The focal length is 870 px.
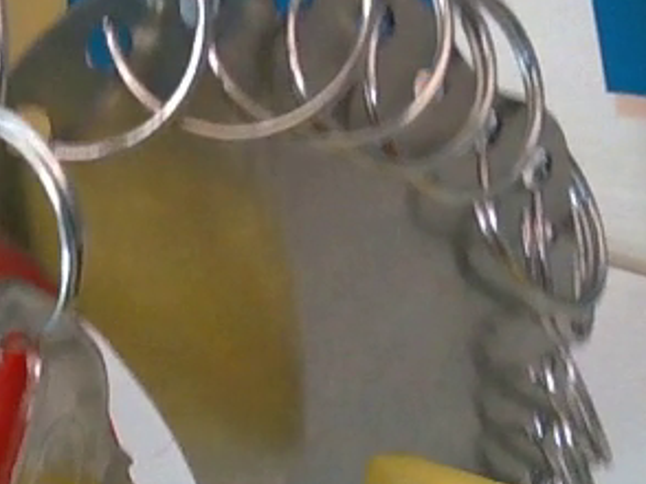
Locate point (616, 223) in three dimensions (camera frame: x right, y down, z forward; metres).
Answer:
(0.200, -0.014, 0.643)

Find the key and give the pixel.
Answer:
(27, 469)

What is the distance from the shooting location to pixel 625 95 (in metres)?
0.57

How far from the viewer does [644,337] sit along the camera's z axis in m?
0.58

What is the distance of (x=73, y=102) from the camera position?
87mm

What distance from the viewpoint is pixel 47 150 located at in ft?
0.26

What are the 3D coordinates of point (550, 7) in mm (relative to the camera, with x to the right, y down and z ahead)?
(142, -149, 569)

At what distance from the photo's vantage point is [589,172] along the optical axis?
2.065 feet

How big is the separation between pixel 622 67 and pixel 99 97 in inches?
20.47

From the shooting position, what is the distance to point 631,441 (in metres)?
0.52

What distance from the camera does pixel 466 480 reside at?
87 mm

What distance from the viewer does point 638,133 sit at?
0.58 metres
